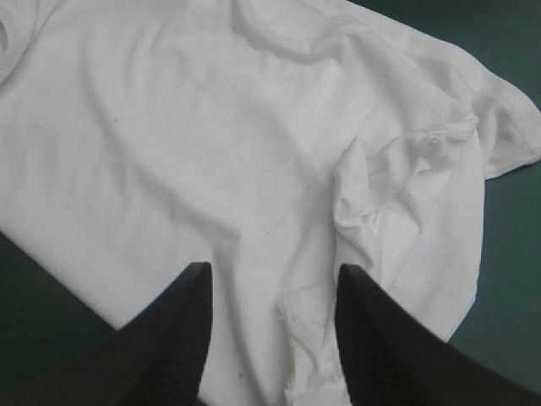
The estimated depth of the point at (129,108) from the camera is 36 cm.
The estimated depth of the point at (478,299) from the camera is 29 cm.
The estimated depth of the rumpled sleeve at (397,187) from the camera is 30 cm.
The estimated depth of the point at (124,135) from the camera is 35 cm.
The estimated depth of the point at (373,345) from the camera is 9 cm.
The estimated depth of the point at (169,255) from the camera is 31 cm.
